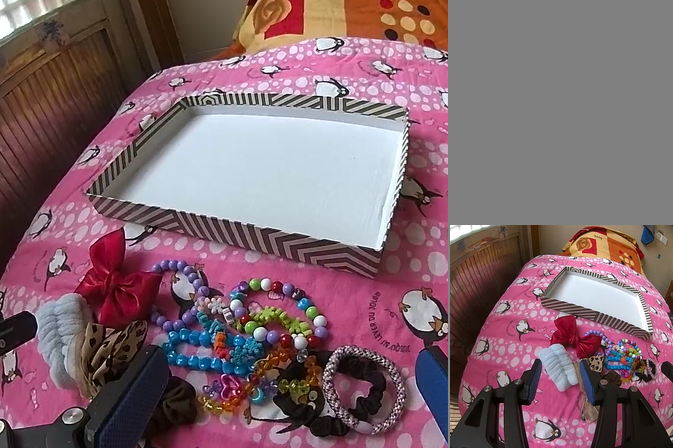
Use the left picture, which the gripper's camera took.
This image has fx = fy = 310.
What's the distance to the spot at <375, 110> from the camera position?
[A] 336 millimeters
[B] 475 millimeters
[A]
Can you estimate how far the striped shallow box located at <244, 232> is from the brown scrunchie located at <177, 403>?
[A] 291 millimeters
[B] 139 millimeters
[B]
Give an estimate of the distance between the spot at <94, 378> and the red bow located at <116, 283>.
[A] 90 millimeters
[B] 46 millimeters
[A]
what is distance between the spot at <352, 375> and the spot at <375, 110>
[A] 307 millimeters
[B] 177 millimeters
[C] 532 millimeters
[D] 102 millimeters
[A]
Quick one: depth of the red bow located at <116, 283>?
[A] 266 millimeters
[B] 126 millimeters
[A]
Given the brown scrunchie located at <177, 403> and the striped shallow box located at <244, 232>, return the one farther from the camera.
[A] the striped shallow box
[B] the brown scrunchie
[A]
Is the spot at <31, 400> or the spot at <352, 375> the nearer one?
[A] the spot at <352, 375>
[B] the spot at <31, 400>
[A]
